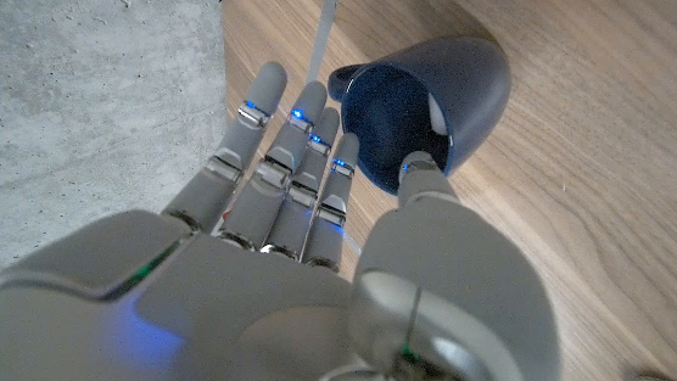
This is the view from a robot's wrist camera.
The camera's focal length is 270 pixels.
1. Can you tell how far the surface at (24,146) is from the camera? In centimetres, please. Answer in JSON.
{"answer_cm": 39}
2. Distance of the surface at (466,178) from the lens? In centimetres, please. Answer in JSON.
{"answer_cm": 26}
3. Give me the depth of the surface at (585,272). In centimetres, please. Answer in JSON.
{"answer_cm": 22}
